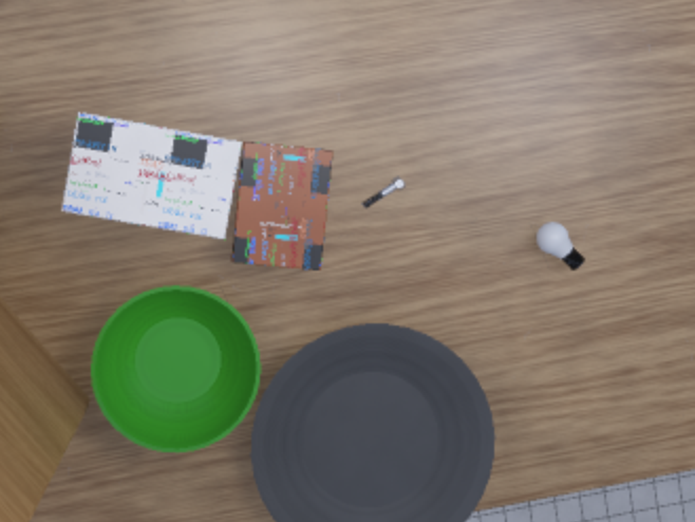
Estimate the camera's range to the spot at (x=163, y=440). No need to be exact.
Answer:
around 0.81 m
From where this photo was taken, how far away is the box seen at (x=282, y=206)? No need to be exact.
Answer:
around 0.80 m
what is distance of the plate seen at (x=372, y=444) to the camera
No need to be exact.
Answer:
around 0.85 m
